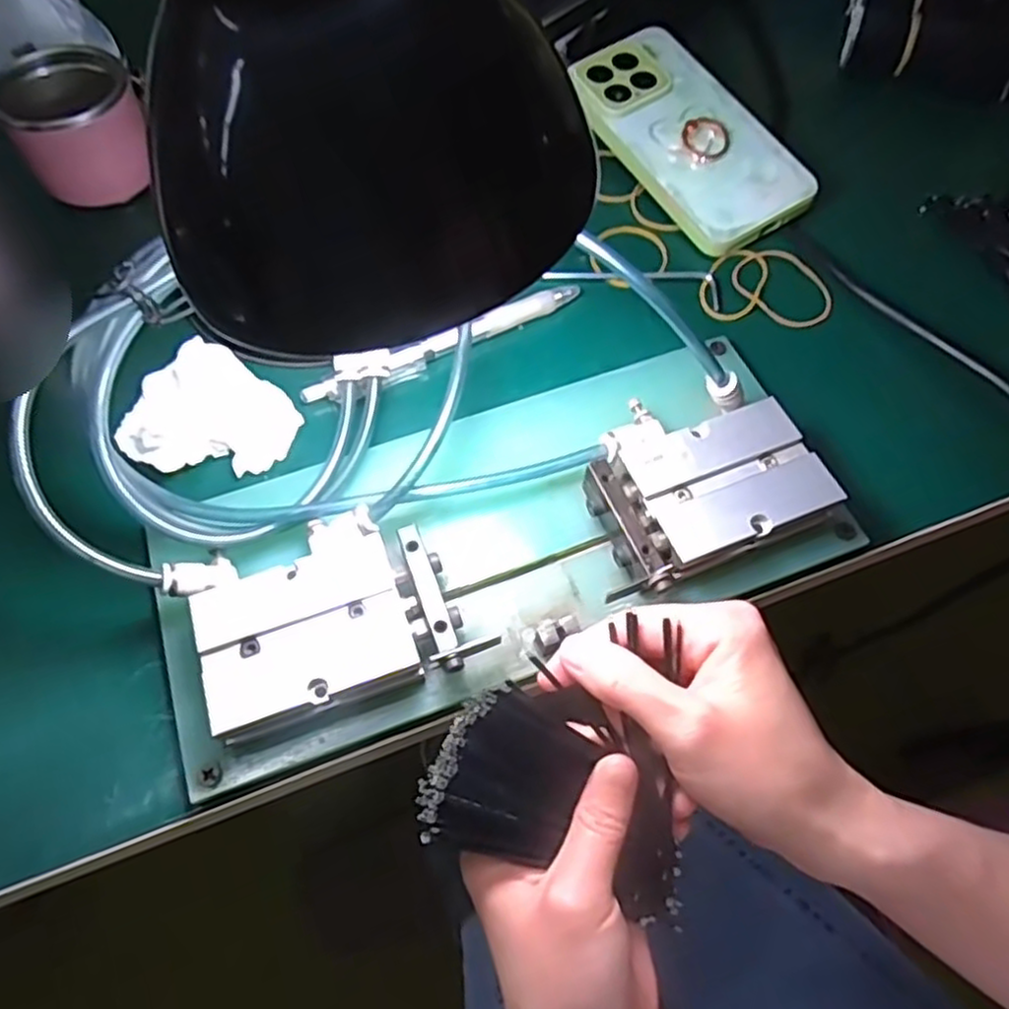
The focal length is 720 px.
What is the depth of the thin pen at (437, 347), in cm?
35.2
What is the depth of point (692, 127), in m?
0.400
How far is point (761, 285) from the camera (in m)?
0.373
